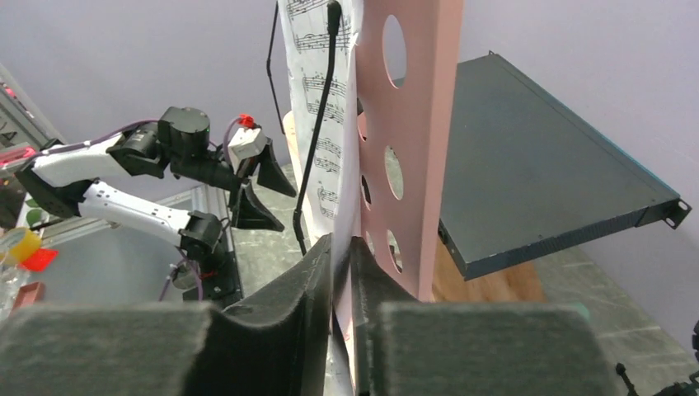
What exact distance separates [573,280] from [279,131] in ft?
2.635

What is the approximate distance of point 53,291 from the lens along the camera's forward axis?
2.783ft

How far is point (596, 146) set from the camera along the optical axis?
1.714ft

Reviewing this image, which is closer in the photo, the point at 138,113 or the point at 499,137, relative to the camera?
the point at 499,137

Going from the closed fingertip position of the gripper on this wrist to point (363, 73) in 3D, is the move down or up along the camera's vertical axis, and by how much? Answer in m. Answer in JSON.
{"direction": "up", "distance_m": 0.064}

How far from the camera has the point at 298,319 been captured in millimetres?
60

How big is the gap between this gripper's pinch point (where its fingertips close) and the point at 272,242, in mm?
761

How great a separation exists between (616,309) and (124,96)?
3.724 ft

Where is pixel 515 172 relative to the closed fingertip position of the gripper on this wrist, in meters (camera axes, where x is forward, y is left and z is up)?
(0.359, -0.233, 0.053)

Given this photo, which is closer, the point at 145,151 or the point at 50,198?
the point at 145,151

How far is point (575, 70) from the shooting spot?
2.131ft

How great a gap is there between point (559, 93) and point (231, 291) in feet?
2.612

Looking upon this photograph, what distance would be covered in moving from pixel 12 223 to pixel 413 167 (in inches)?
55.67

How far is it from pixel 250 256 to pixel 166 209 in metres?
0.216

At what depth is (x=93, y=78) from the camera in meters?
0.782

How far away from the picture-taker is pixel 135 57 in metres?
0.781

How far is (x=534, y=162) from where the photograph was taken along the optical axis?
0.516 meters

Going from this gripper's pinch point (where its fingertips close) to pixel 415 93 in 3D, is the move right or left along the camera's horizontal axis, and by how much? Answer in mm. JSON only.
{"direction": "right", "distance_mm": 22}

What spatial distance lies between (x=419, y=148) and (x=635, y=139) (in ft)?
2.172

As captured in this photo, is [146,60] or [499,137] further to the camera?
[146,60]

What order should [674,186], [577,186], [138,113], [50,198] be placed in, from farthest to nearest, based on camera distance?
[138,113] > [50,198] > [674,186] > [577,186]

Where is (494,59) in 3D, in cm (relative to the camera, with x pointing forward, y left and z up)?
(72.7, -28.4, 27.8)

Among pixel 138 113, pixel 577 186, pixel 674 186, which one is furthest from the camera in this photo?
pixel 138 113

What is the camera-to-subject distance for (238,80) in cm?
88.7

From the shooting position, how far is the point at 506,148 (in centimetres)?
54.4

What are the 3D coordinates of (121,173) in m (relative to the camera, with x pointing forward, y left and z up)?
(0.592, 0.391, 0.038)

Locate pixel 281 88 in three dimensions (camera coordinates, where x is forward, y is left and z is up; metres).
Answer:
(0.933, 0.195, 0.281)
